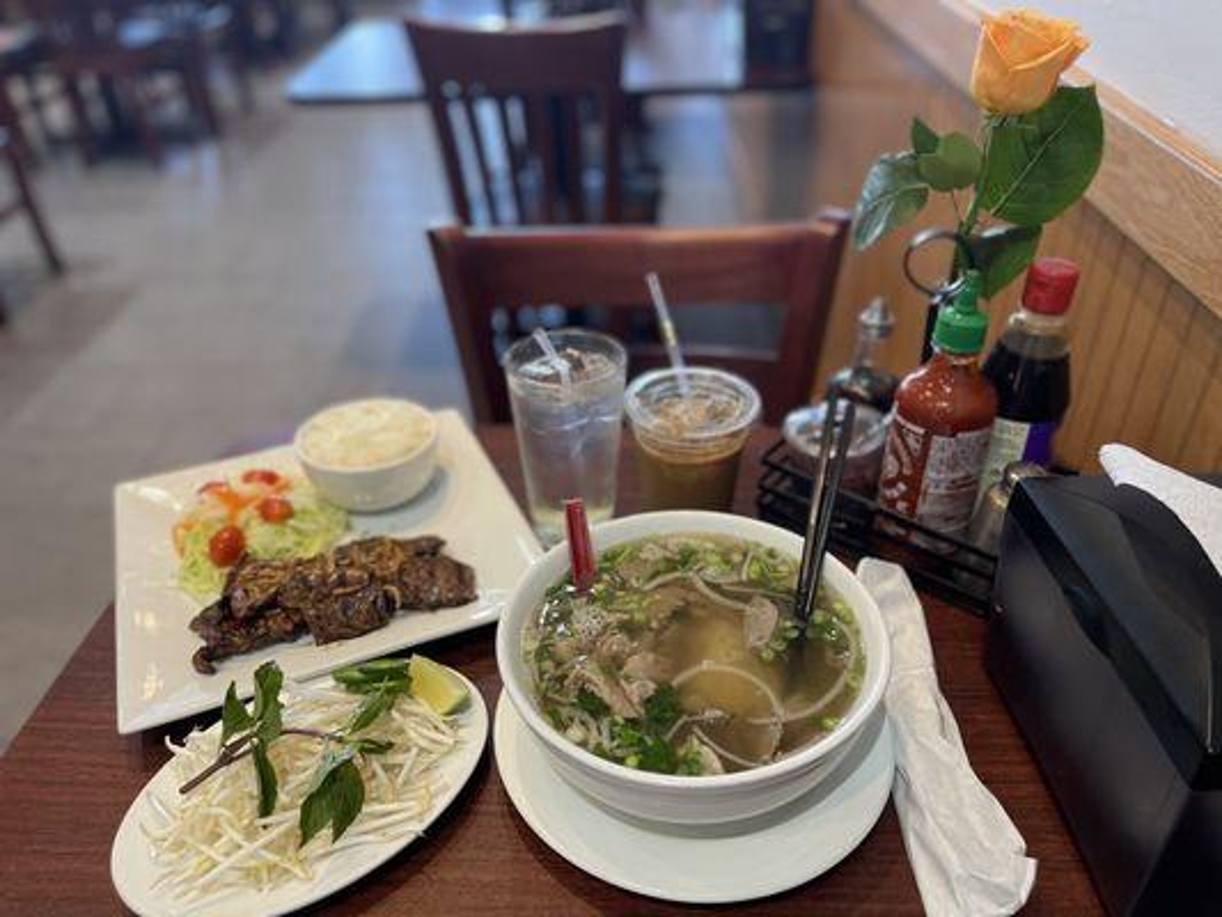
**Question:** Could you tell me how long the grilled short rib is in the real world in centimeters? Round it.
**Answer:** Roughly 18 centimeters.

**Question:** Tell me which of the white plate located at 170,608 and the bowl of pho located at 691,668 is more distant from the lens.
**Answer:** The white plate.

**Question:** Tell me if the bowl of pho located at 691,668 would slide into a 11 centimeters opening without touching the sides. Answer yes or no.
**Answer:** No.

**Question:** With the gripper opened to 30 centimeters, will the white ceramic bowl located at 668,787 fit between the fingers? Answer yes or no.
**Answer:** Yes.

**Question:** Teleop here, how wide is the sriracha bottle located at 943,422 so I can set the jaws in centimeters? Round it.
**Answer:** Roughly 6 centimeters.

